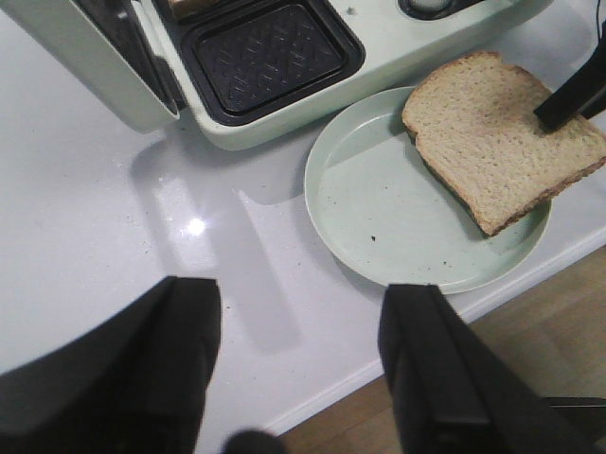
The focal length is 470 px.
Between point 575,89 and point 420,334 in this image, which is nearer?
point 420,334

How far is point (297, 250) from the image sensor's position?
37.8cm

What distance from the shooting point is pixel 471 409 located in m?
0.076

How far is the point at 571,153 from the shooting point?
353 mm

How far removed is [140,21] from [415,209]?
277 mm

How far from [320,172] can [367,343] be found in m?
0.145

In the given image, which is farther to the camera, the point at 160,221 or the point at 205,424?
the point at 160,221

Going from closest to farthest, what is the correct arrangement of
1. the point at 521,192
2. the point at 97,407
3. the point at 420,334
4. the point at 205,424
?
the point at 97,407
the point at 420,334
the point at 205,424
the point at 521,192

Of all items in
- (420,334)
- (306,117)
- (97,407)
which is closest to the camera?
(97,407)

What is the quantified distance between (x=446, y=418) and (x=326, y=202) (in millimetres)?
316

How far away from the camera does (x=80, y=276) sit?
386mm

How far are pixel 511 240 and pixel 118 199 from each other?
330mm

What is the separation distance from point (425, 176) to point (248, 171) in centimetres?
15.3

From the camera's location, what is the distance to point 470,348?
3.57 inches

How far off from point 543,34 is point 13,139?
52.4 centimetres

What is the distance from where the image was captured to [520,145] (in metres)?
0.367

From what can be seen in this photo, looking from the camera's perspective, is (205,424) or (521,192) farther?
(521,192)

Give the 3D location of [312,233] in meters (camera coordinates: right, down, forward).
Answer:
(0.008, 0.021, 0.383)

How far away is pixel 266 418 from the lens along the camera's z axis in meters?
0.325

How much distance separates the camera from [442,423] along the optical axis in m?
0.074

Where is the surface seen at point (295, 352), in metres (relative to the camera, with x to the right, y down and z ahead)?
(-0.006, 0.106, 0.342)

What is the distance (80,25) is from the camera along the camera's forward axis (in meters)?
0.238

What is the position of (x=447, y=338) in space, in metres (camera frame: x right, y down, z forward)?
(0.029, 0.026, 0.094)
